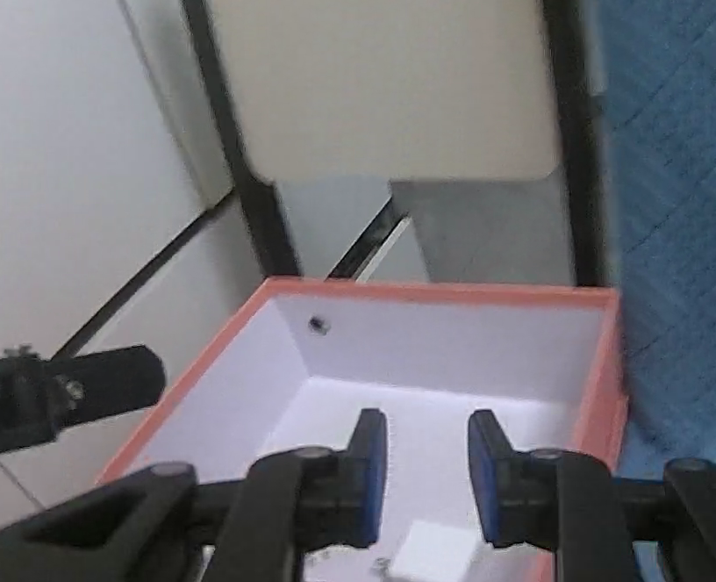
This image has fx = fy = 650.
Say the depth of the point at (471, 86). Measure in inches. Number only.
18
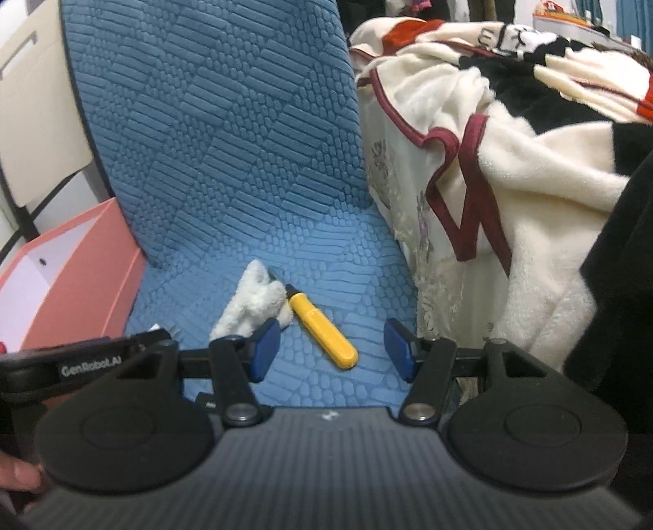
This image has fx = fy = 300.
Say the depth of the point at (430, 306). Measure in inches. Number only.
9
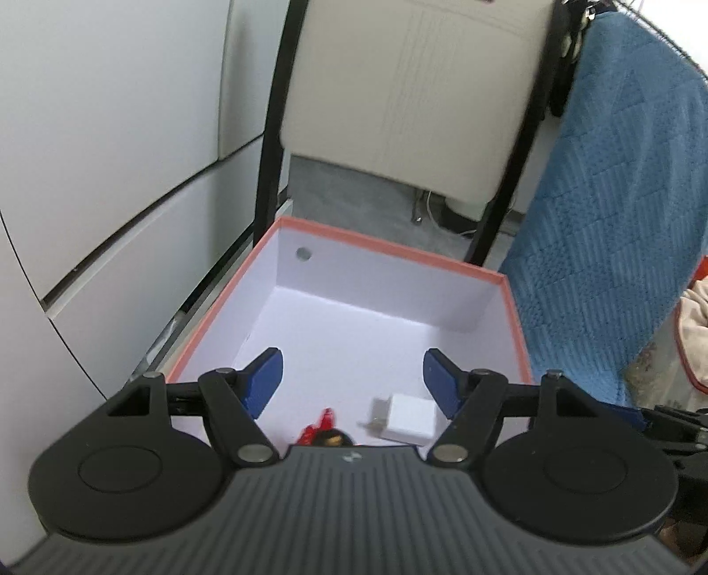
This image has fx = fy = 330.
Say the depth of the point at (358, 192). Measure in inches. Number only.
69
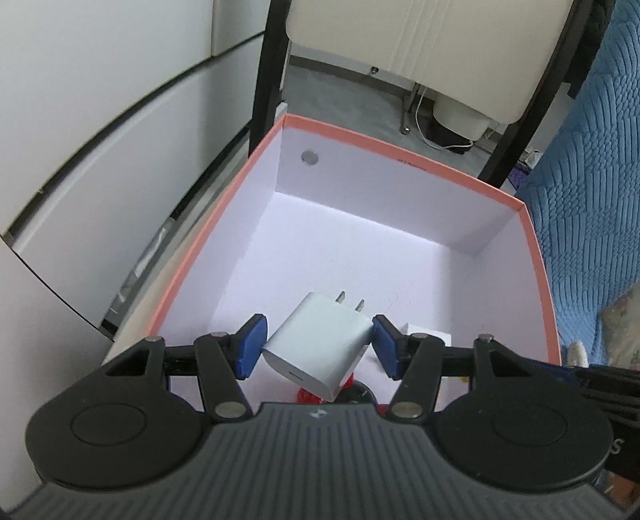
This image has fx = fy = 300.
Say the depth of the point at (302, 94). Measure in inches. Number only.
56
